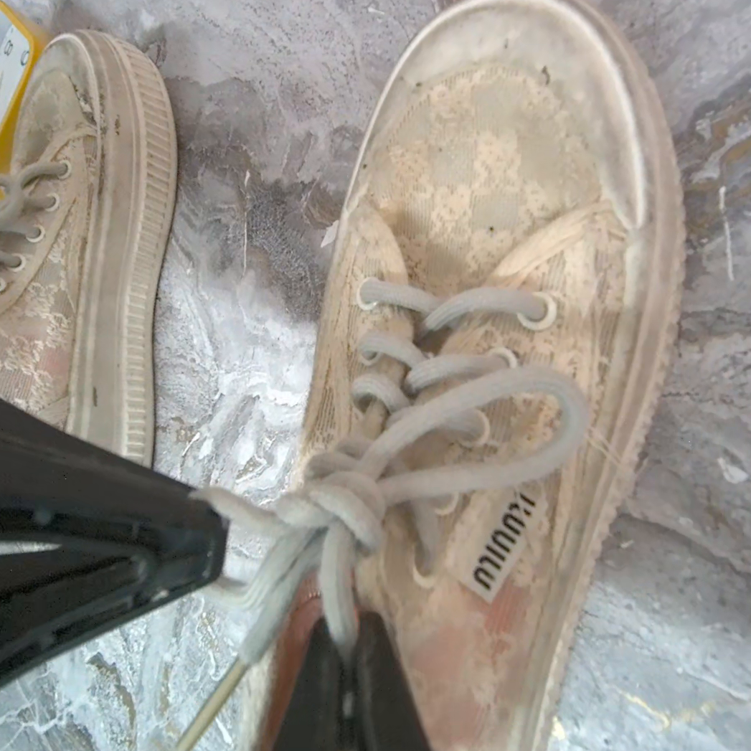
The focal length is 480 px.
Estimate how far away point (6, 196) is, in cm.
21.9
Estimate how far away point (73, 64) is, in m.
0.241
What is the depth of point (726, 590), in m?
0.130
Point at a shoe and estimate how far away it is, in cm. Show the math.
Pixel: (501, 305)
Edge pixels: (316, 351), (638, 453)
Size in the image = sqrt((638 - 316)**2 + (453 - 351)**2) = 338 px
Actual size ~ 8.0 cm
Distance from the camera = focal length * actual size / size in the image = 480 * 8.0 / 338 = 11.4 cm
